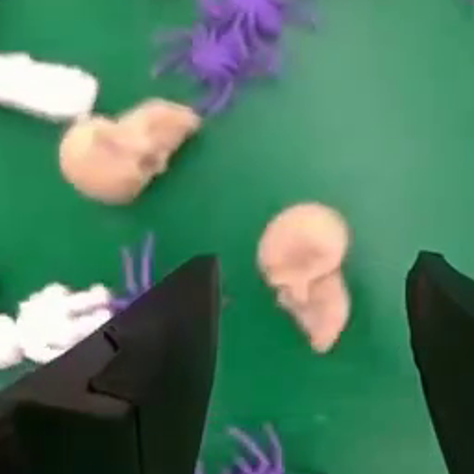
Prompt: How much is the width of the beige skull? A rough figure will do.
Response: Around 2 cm across.

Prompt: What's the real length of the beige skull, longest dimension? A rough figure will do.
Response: 3 cm, roughly.

